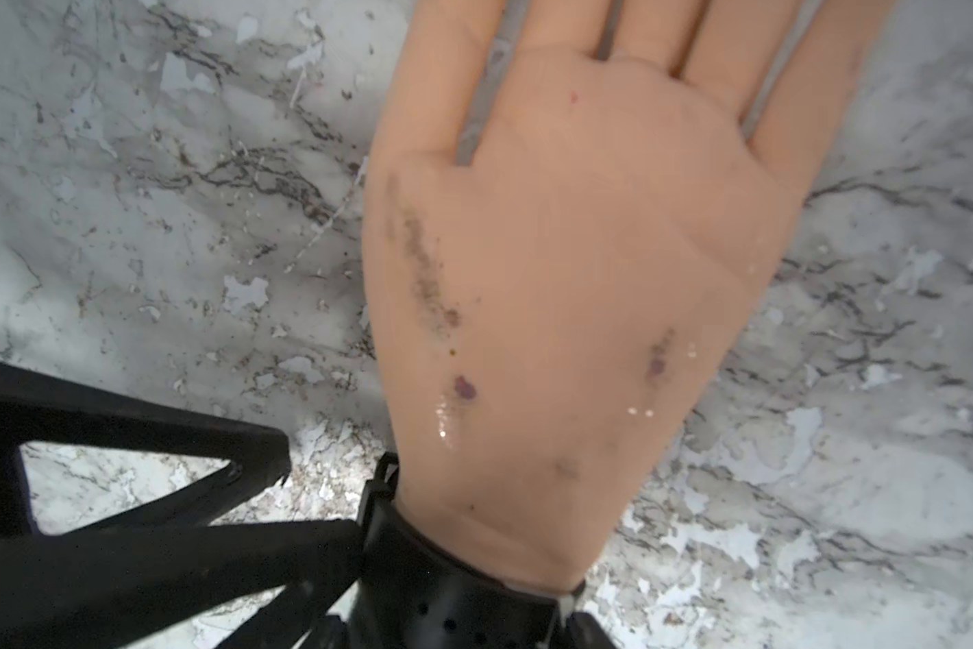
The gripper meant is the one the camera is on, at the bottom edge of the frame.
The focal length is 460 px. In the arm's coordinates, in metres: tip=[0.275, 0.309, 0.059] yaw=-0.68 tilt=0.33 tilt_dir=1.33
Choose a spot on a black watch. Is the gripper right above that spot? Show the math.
Black watch: at (473, 629)
Where the gripper would land: (469, 524)
Offset right in the picture ≈ 0.006 m
Offset up in the picture ≈ 0.004 m
Picture right, in the arm's axes = (cos(yaw), sin(yaw)) = (cos(-0.68), sin(-0.68)) = (0.778, -0.629)
Picture up, in the arm's axes = (-sin(yaw), cos(yaw)) = (0.629, 0.778)
Move = offset right · picture right + offset up · picture up = 0.006 · (0.778, -0.629) + 0.004 · (0.629, 0.778) = (0.007, -0.001) m
New position = tip + move = (0.275, 0.309) + (0.007, -0.001) = (0.282, 0.308) m
Distance to move = √(0.007² + (-0.001)²) = 0.007 m
Lined up (within 0.02 m)? 0.007 < 0.02, so yes
